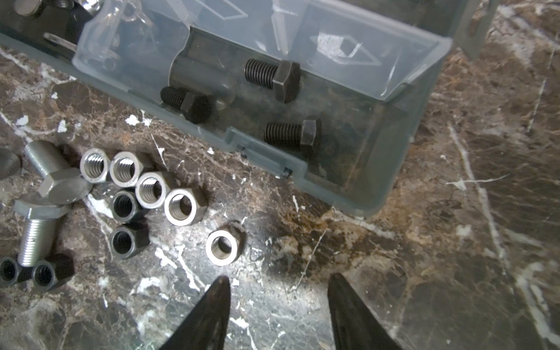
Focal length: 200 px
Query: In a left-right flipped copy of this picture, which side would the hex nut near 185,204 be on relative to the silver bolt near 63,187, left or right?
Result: Left
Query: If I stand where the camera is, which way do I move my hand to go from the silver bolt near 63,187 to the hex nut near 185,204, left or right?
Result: Right
